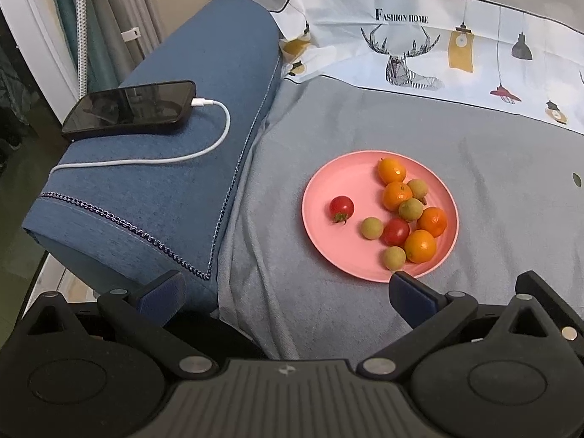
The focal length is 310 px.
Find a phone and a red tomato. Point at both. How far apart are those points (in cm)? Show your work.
Phone: pixel (156, 107), depth ≈ 29.5 cm
Red tomato: pixel (397, 231), depth ≈ 34.3 cm
Offset across the image ≈ 29.3 cm
Depth offset = 34.3 - 29.5 = 4.8 cm
Straight-line distance = √(offset across the image² + depth offset²) = √(29.3² + 4.8²) = 29.7 cm
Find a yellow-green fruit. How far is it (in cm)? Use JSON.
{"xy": [411, 209], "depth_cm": 34.3}
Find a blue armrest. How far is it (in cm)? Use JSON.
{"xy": [123, 225], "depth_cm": 23.5}
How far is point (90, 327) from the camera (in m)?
0.079
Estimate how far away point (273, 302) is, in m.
0.312
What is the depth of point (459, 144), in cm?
45.7
